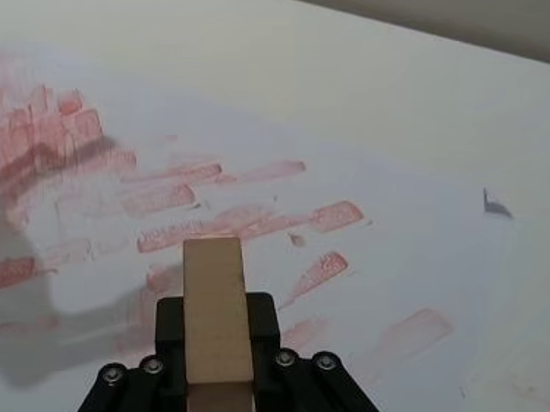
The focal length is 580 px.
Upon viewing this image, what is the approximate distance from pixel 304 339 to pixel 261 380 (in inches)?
2.90

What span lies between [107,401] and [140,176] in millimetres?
145

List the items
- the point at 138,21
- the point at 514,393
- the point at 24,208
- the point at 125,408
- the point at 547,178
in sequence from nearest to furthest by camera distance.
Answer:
the point at 125,408 < the point at 514,393 < the point at 24,208 < the point at 547,178 < the point at 138,21

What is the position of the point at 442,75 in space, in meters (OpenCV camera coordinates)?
(0.087, -0.069, 0.312)

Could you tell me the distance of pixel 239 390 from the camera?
14.9 centimetres

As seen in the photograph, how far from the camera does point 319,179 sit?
0.269 meters

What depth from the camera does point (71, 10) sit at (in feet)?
1.121

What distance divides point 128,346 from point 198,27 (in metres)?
0.199

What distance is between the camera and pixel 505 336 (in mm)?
229

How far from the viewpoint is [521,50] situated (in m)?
0.328

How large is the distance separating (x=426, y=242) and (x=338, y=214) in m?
0.037

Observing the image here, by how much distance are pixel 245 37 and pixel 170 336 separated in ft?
0.717

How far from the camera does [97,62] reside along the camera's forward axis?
314 millimetres

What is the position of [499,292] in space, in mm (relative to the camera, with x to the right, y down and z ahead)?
(86, 33, 240)

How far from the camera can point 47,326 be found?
216mm

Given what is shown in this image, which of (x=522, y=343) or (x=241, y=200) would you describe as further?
(x=241, y=200)

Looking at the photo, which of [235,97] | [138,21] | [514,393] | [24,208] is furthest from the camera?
[138,21]

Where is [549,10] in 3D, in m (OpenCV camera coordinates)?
(0.138, -0.100, 0.306)

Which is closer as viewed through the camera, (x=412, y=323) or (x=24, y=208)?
(x=412, y=323)

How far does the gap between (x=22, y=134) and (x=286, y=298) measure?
0.517ft

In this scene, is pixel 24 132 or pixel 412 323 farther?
pixel 24 132

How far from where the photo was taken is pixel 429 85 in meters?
0.308

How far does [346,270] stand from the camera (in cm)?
24.0
